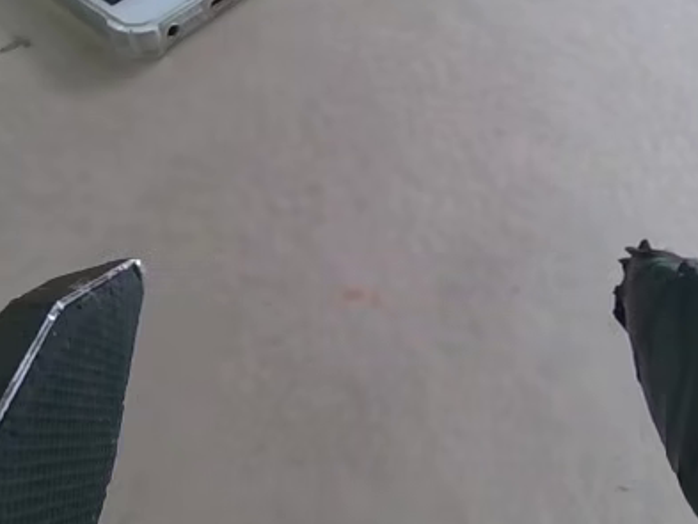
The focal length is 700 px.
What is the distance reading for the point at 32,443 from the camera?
6.6cm

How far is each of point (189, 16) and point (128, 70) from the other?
0.90 inches

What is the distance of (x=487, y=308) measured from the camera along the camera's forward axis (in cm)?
13.8

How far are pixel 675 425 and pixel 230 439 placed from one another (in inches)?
2.83

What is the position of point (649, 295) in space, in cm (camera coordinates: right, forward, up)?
(4.0, 9.6, -0.4)

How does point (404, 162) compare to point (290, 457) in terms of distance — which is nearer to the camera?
point (290, 457)

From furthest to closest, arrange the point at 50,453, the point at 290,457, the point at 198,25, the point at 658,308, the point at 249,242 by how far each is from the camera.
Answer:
the point at 198,25 > the point at 249,242 > the point at 290,457 > the point at 658,308 > the point at 50,453

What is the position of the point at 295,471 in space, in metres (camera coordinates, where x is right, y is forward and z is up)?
(-0.009, 0.122, -0.036)

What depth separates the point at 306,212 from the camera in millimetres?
151

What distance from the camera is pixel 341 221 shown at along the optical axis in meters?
0.15

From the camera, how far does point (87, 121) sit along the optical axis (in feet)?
0.55

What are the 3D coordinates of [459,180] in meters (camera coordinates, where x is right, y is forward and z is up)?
(0.024, 0.155, 0.018)

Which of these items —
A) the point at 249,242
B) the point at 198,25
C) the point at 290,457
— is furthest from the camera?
the point at 198,25

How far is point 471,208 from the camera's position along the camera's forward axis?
15.1cm

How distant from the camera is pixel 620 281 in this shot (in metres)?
0.14

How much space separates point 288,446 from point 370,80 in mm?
91

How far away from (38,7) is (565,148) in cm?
14.8

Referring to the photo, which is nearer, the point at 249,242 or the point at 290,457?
the point at 290,457

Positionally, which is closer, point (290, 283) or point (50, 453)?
point (50, 453)

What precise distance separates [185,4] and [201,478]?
12.4 cm

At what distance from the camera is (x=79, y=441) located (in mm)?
77

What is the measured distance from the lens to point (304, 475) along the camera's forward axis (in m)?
0.12

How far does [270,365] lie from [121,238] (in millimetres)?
44
